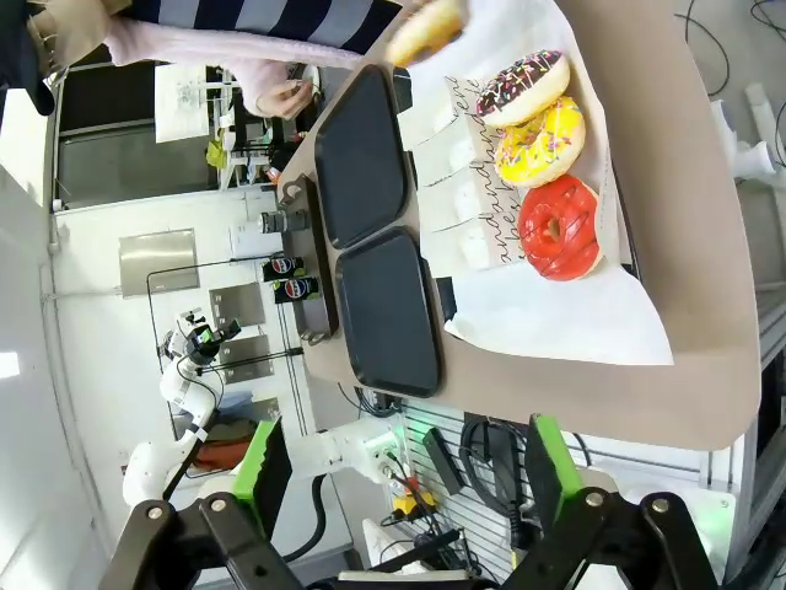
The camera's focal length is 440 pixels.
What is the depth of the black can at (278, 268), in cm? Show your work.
Real span ≈ 10.4 cm
Edge pixels: (263, 271), (303, 265)
Apparent span = sqrt((303 - 263)^2 + (271 - 265)^2) = 40 px
Depth = focal length * real span / apparent span = 440 * 10.4 / 40 = 114.4 cm
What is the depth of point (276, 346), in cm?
354.4
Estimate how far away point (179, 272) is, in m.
3.342
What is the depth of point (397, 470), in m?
1.111
